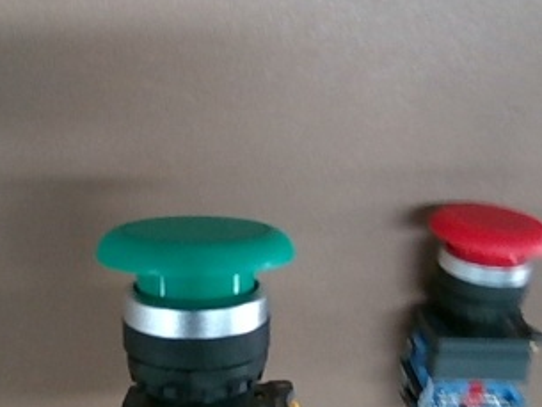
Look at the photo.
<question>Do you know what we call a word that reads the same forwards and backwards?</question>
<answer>A palindrome</answer>
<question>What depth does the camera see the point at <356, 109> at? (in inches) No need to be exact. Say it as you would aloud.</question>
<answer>nine inches</answer>
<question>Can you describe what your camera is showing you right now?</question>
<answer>I see two mushroom-shaped push buttons against a plain brownish-grey surface. The one on the left has a green cap, and the one on the right has a red cap with some blue on its lower part. Both have a silver ring beneath the cap and a black body, and both are partly cut off by the edge of the photo.</answer>
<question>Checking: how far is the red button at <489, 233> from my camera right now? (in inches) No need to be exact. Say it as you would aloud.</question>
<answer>nine inches</answer>
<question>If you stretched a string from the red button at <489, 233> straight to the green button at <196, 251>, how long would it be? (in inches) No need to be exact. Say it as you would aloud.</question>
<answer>five inches</answer>
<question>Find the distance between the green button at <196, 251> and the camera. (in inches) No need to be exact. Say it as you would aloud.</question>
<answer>five inches</answer>
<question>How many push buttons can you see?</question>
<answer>I can see two push buttons.</answer>
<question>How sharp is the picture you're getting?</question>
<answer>Somewhat soft and grainy</answer>
